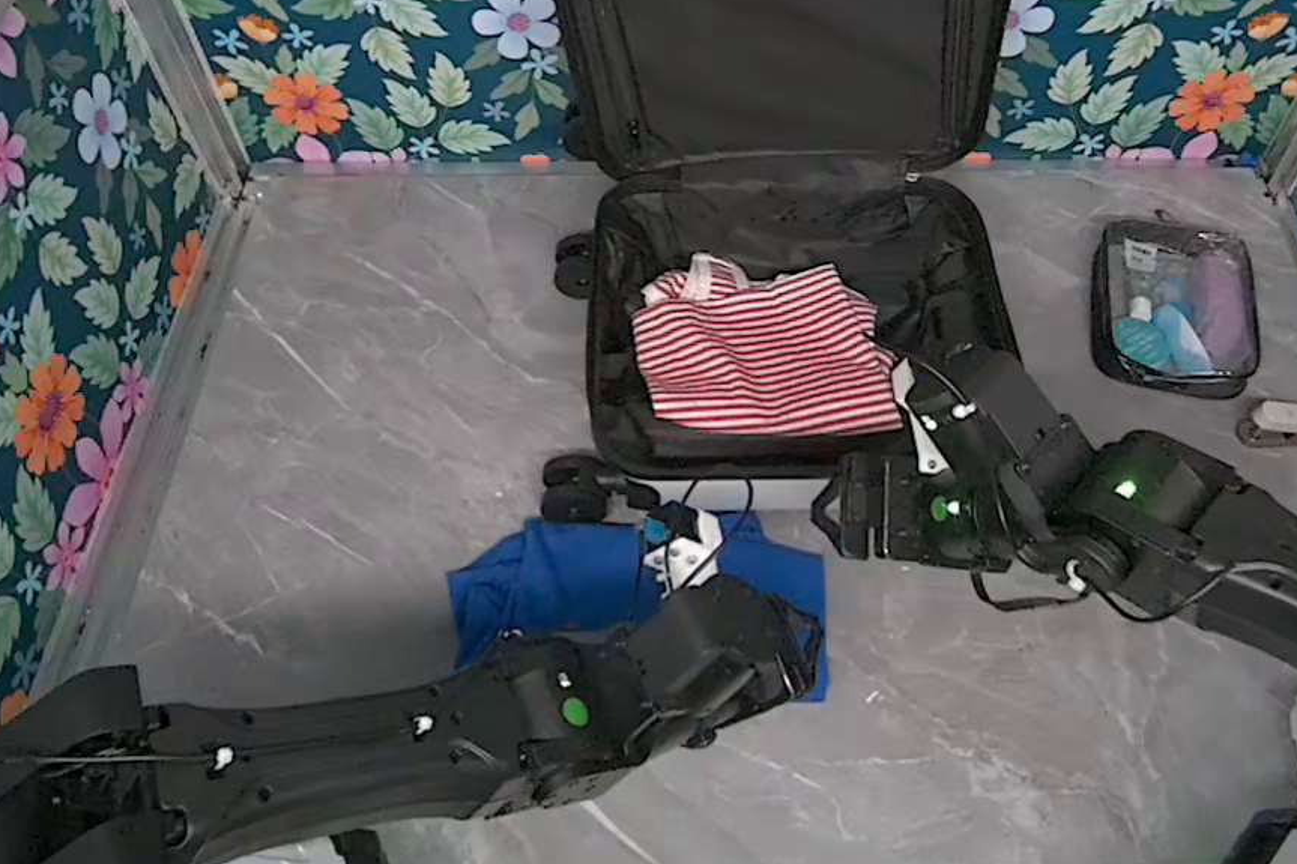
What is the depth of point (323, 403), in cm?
103.7
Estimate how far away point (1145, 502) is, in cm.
54.7
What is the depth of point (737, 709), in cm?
69.5
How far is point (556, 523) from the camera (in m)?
0.921
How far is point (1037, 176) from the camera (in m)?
1.221
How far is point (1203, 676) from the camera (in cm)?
87.7
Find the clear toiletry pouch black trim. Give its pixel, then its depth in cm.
(1174, 304), 109.5 cm
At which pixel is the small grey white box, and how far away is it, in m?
(1273, 422), 0.976 m
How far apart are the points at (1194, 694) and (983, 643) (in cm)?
16.4
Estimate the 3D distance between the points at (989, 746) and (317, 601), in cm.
55.2
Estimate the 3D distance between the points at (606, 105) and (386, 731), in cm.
62.7
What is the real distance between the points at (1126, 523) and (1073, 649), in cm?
40.2
